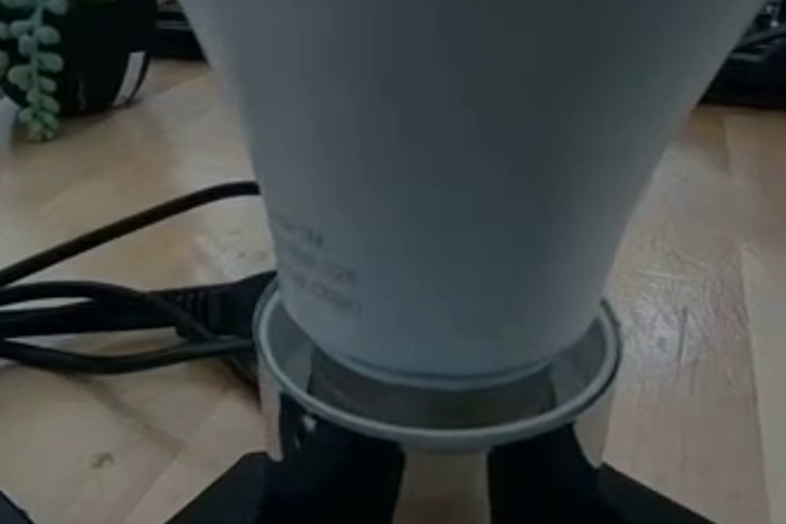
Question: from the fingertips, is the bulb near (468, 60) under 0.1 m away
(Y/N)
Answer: Y.

